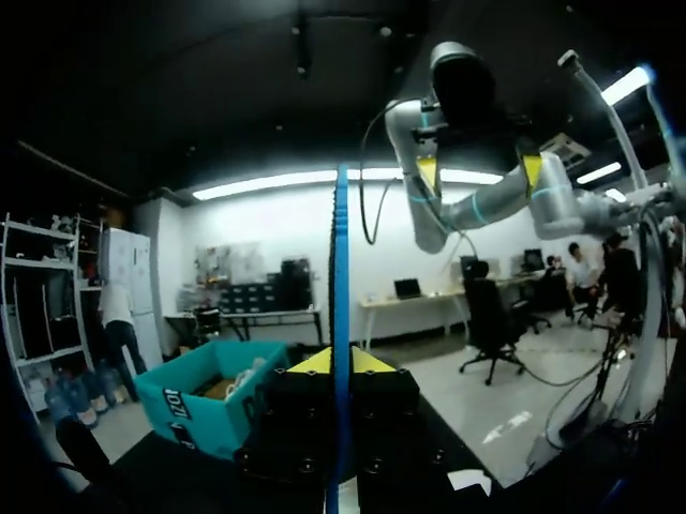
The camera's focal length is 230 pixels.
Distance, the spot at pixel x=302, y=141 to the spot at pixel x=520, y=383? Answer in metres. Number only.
3.92

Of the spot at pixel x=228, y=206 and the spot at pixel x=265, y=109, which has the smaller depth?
spot at pixel x=265, y=109

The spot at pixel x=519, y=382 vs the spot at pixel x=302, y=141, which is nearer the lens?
spot at pixel x=519, y=382

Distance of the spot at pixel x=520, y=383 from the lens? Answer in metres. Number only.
1.28

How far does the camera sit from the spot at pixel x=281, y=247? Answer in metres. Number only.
3.21

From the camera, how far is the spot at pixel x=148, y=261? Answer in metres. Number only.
2.42

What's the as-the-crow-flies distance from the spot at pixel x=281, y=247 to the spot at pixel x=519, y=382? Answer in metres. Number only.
3.33

